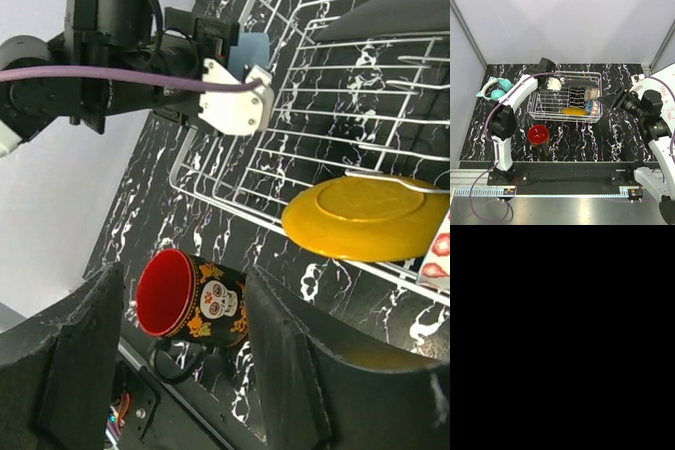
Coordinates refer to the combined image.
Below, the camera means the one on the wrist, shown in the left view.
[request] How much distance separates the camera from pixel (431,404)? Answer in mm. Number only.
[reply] 43
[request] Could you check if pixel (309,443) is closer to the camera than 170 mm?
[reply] yes
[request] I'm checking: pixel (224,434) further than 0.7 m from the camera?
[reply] no
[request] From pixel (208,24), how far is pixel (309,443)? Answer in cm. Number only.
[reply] 40.1
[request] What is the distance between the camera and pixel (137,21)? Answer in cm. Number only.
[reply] 33.3
